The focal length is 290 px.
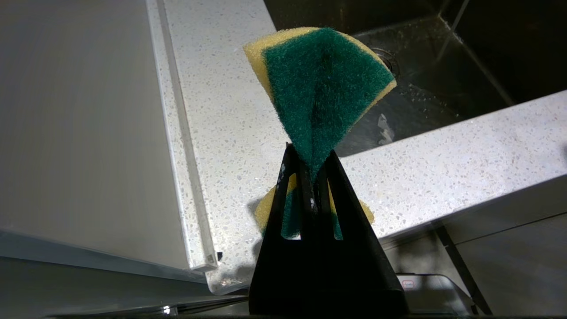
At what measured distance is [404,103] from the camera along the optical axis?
1.759 ft

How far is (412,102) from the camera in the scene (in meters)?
0.542

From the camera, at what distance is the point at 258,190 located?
0.318 m
